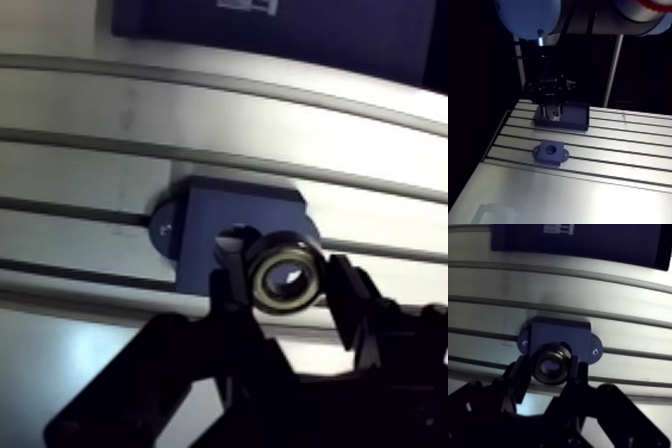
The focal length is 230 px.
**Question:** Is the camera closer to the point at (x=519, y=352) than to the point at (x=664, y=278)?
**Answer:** no

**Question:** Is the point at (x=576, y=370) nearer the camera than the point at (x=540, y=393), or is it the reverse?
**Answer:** the point at (x=576, y=370)

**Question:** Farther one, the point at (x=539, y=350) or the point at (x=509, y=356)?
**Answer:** the point at (x=509, y=356)

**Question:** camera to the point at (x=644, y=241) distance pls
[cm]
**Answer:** around 24.9 centimetres

